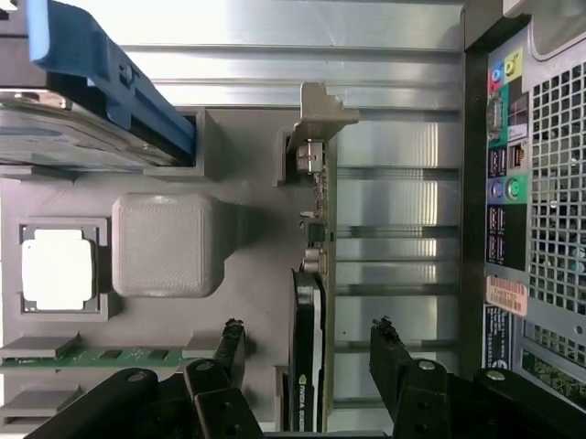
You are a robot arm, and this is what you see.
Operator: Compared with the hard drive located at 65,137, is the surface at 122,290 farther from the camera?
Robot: No.
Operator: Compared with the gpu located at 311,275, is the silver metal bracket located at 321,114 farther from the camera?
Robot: No.
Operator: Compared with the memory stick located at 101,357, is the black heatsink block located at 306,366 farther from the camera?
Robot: No.
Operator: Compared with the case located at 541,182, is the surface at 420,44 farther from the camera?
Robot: Yes.
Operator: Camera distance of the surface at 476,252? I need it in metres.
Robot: Approx. 0.230 metres.
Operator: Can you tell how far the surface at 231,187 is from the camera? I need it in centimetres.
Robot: Approx. 23.6 centimetres.
